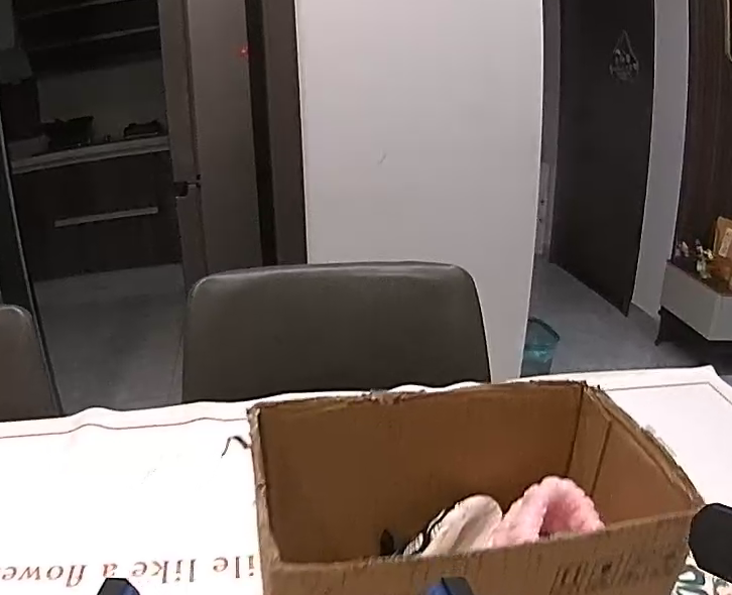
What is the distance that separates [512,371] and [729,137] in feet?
5.587

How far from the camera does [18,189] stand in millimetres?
3022

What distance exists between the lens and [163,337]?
253.6cm

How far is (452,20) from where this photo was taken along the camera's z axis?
1353 millimetres

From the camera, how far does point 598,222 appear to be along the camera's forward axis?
3214mm

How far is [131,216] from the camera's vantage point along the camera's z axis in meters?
3.191

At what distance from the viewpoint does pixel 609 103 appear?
3.029 m

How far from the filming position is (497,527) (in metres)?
0.387

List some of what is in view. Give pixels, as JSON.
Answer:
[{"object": "fluffy pink band", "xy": [558, 509]}]

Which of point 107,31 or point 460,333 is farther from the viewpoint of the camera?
point 107,31

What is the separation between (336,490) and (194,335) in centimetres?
38.2

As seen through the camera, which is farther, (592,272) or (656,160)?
(592,272)

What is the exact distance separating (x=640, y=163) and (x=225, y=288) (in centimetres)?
262.9

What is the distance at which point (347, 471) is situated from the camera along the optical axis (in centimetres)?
39.1

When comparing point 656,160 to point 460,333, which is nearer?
point 460,333

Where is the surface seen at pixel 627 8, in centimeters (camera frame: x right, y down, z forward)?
(132.2, -150.0, 268.5)

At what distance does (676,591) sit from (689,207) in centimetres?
246.5

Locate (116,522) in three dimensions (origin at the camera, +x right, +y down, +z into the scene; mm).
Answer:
(-211, 187, 469)
